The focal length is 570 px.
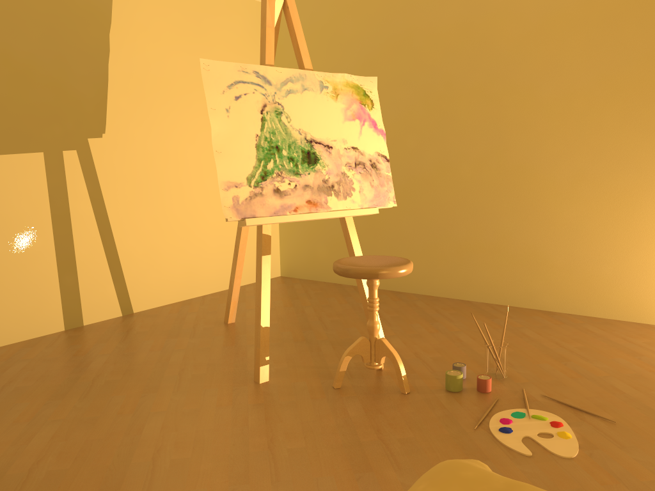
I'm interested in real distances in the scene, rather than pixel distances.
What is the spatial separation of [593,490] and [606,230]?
83.6 inches

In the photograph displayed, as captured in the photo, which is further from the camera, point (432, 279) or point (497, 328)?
point (432, 279)

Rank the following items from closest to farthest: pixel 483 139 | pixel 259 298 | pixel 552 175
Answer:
pixel 259 298, pixel 552 175, pixel 483 139

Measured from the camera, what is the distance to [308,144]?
9.10 feet

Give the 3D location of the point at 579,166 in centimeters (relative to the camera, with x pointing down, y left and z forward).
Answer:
(-48, -154, 347)

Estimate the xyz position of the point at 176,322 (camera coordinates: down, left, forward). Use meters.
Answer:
(0.49, 0.96, 3.59)

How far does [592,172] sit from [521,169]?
1.40ft

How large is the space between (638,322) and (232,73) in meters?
2.72

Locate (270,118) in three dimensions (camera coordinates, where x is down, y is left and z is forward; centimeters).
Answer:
(-60, 27, 266)

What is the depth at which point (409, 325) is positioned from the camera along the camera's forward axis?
135 inches

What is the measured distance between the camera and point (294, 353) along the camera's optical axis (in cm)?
296

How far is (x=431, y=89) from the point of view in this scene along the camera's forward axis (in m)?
3.98

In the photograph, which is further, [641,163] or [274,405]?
[641,163]

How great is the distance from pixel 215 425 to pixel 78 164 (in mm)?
2083

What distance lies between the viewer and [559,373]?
260 centimetres

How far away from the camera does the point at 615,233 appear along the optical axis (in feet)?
11.1

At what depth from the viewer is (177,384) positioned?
101 inches

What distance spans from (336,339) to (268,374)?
1.99ft

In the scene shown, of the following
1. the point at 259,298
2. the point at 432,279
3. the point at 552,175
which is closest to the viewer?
the point at 259,298

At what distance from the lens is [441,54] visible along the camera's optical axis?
3.90 meters

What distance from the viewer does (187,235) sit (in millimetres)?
4178

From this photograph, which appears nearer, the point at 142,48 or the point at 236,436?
the point at 236,436

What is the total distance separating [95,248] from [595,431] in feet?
9.71
